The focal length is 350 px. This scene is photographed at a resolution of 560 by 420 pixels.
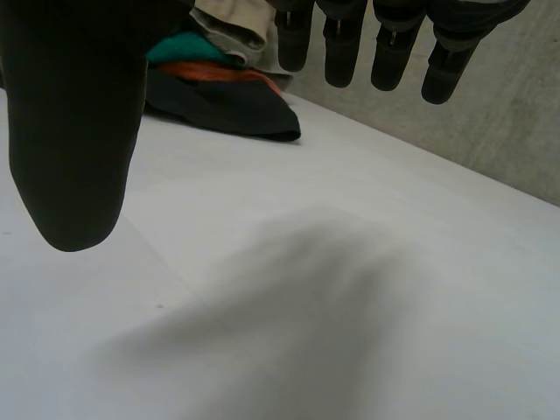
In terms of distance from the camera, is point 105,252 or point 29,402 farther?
point 105,252

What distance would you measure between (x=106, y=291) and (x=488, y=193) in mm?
488

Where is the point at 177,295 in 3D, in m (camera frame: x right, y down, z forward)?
(-0.051, 0.045, 0.176)

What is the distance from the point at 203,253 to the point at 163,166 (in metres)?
0.120

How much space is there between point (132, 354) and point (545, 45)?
2.032ft

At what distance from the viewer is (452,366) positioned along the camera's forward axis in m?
0.177

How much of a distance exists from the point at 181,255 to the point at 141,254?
22 millimetres

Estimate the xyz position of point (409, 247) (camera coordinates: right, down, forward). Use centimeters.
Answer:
(10.5, 3.2, 27.4)

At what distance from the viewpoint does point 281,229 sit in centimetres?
25.1

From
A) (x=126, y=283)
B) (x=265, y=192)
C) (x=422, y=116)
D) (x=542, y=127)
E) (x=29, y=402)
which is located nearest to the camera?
(x=29, y=402)

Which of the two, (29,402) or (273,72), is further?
(273,72)

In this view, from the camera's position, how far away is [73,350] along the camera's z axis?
13.8 centimetres

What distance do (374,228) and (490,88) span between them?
0.403m

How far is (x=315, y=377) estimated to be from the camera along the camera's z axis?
152 millimetres

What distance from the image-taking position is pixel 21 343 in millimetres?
136

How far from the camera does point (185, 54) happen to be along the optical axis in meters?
0.485

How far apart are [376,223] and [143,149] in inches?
8.67

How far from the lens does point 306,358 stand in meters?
0.161

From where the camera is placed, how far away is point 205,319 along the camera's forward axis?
166 mm

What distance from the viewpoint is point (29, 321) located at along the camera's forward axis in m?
0.145

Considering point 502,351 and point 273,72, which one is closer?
point 502,351

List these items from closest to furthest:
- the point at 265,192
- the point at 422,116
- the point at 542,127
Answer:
1. the point at 265,192
2. the point at 542,127
3. the point at 422,116

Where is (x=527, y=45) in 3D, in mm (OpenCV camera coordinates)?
(359, -232, 490)
